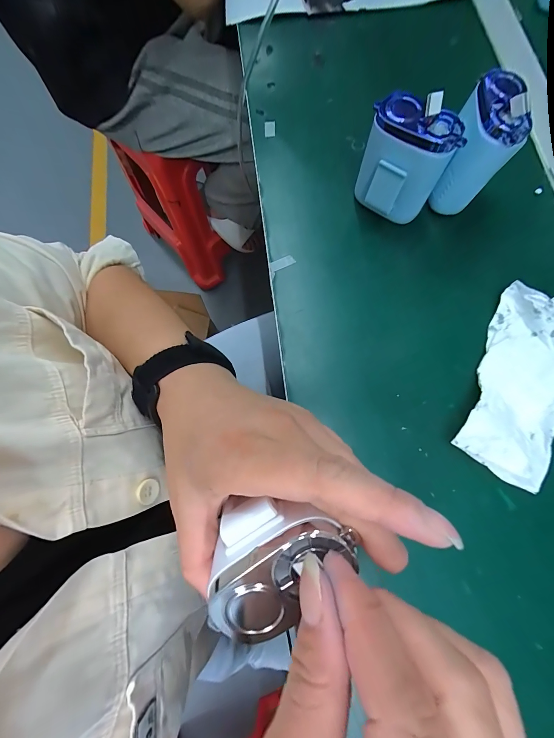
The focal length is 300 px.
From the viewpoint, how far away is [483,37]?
36.3cm

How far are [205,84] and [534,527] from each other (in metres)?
0.75

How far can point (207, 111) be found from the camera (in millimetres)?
534

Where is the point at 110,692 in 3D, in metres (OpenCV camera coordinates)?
(-0.075, 0.146, 0.135)

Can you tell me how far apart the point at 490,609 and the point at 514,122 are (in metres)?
0.36

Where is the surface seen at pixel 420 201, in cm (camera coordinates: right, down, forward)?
(13.0, -15.2, 27.4)

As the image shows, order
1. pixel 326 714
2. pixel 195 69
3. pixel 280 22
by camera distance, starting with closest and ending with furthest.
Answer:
pixel 326 714 < pixel 280 22 < pixel 195 69

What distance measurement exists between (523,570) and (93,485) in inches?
11.97

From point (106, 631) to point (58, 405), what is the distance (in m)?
0.12

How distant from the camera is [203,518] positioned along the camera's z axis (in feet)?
0.48

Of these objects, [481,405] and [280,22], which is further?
[280,22]

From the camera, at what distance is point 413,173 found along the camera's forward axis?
9.53 inches

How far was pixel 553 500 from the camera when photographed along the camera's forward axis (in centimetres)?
23.5

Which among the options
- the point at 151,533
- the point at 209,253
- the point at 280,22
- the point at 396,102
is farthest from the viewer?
the point at 209,253

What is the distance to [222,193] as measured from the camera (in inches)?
31.33

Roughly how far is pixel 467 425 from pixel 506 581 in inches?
4.58

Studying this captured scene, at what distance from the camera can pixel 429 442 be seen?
9.72 inches

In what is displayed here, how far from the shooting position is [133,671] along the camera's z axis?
147 mm

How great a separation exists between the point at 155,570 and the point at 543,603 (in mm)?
273

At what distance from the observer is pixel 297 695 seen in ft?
0.30

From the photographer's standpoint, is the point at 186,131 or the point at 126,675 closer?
the point at 126,675

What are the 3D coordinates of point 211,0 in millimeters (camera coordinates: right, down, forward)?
(-110, -623, 508)

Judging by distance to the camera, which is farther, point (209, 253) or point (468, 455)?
point (209, 253)
